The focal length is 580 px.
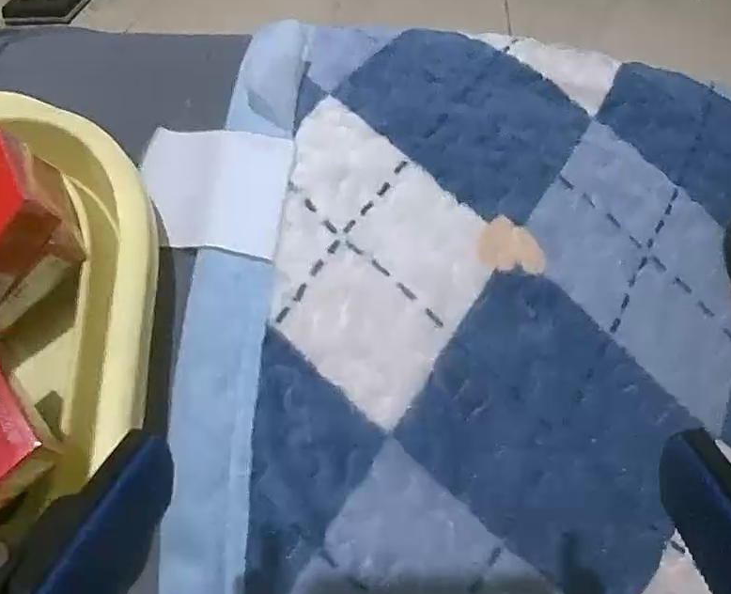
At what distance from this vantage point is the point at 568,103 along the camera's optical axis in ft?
0.944

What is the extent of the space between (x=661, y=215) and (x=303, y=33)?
22.0 centimetres

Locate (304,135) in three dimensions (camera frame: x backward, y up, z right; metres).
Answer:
(-0.277, 0.079, -0.030)

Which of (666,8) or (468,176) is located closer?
(468,176)

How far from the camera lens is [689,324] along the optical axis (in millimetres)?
233

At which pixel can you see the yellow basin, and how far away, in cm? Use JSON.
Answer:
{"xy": [119, 206], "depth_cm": 22.6}

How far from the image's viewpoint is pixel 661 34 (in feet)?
3.752

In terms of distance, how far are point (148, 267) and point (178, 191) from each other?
0.060 meters

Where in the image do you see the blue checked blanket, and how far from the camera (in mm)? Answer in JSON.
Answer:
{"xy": [495, 309], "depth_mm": 238}

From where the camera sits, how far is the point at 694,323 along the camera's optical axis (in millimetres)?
233

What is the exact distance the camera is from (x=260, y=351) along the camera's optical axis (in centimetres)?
23.1

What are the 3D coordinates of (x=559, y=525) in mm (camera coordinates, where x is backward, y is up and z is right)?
(-200, -88, 72)

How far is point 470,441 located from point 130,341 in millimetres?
133

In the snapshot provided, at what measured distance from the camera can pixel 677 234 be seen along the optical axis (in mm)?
254

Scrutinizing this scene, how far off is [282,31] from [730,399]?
0.302m

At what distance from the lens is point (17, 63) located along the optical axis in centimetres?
31.1

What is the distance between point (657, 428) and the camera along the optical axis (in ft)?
0.698

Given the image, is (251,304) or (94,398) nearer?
(94,398)

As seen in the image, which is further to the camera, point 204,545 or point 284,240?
point 284,240
